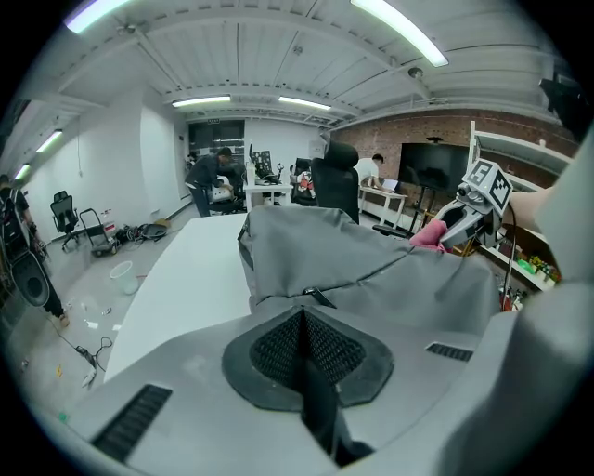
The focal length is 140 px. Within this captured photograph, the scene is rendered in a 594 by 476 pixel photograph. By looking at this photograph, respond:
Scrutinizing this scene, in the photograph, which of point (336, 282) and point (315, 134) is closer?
point (336, 282)

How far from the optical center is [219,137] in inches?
142.22

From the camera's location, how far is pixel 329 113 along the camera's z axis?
3.347 metres

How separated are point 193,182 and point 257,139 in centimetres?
331.1

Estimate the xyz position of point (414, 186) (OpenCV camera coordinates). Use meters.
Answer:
(2.228, -0.994, 2.232)

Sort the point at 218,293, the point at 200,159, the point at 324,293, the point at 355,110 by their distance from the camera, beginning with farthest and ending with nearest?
1. the point at 355,110
2. the point at 200,159
3. the point at 218,293
4. the point at 324,293

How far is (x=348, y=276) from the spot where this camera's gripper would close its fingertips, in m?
0.091

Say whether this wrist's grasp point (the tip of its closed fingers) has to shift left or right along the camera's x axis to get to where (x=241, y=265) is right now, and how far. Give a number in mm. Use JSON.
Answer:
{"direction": "left", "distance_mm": 143}

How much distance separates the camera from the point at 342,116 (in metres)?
3.443

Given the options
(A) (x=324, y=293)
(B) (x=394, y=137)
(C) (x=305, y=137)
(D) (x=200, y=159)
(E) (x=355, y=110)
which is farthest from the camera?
(C) (x=305, y=137)

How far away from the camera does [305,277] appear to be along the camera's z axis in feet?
0.541

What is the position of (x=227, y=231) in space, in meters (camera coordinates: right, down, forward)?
(-0.247, -0.017, 0.445)

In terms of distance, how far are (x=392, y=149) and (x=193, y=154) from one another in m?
5.682

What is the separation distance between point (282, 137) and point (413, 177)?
410.7cm

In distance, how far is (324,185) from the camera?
0.677 meters

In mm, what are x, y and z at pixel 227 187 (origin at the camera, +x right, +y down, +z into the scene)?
(-1161, -791, 2027)

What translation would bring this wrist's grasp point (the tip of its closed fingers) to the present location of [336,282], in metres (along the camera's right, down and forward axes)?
(0.037, 0.004, 0.060)

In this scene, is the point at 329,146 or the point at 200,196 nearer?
the point at 329,146

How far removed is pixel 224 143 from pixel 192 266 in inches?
204.15

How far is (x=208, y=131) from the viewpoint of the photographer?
3394 millimetres

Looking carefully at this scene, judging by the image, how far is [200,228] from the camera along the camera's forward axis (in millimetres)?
458

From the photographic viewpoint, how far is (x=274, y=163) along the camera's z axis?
4.436 meters

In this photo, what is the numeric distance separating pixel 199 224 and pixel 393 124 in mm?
3985

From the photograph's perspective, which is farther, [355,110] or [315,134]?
[315,134]

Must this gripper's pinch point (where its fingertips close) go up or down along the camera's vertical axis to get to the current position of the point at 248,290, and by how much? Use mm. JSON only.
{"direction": "down", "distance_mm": 46}

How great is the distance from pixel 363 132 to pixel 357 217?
3795 mm

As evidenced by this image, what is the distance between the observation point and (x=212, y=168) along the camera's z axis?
171.3cm
